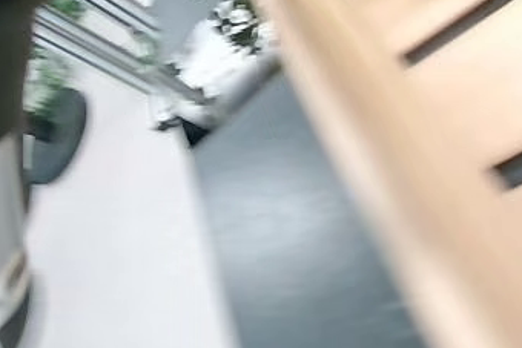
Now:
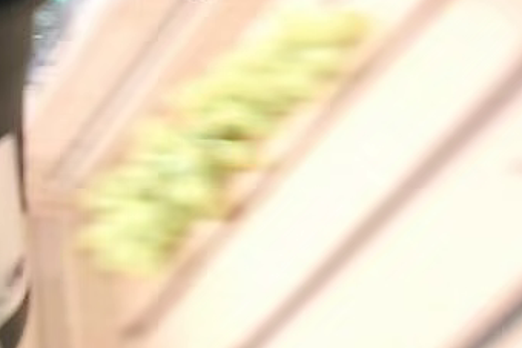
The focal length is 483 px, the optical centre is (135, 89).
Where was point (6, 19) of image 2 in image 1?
on the gripper
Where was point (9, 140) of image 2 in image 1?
on the gripper
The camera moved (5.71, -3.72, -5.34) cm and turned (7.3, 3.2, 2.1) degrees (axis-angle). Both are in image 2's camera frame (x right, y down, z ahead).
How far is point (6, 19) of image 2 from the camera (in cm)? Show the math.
In image 1: it moves with the camera, so can't triangulate
Estimated depth: about 6.7 cm
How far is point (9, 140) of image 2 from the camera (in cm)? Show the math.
In image 1: it moves with the camera, so can't triangulate
Estimated depth: about 8.5 cm
